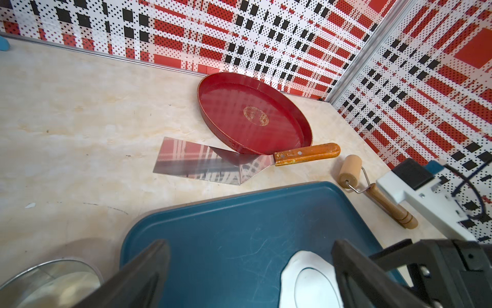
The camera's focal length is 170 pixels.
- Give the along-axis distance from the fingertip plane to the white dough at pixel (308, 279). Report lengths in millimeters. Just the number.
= 65
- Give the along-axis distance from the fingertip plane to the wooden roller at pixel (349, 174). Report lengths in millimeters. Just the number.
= 253
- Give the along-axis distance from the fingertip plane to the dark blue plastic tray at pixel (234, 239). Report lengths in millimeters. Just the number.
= 89
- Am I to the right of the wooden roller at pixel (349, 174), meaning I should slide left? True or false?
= false
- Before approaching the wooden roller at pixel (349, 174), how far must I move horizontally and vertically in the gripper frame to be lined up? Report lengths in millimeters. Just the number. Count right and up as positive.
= [220, -124]
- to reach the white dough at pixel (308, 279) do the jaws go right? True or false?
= true
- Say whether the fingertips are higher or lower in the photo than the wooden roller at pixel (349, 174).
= lower
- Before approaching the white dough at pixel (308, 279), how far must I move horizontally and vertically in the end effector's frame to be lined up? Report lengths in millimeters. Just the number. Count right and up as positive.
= [76, -146]
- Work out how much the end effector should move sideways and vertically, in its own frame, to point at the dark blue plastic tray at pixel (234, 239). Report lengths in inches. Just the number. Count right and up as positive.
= [-0.7, -4.2]
